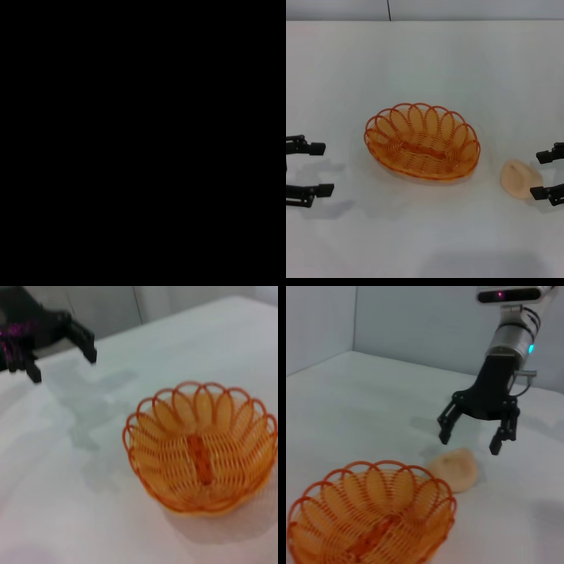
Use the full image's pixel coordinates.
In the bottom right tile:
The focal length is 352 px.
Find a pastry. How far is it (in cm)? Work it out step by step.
Pixel: (455, 468)
Edges: (442, 454), (473, 485)
Span in the image = √((473 - 442)² + (485 - 454)²) = 44 px
Actual span ≈ 5.4 cm
Distance = focal length × actual span / span in the image = 352 × 5.4 / 44 = 43.2 cm
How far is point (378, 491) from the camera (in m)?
0.401
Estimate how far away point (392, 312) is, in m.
0.938
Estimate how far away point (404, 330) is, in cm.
94.7
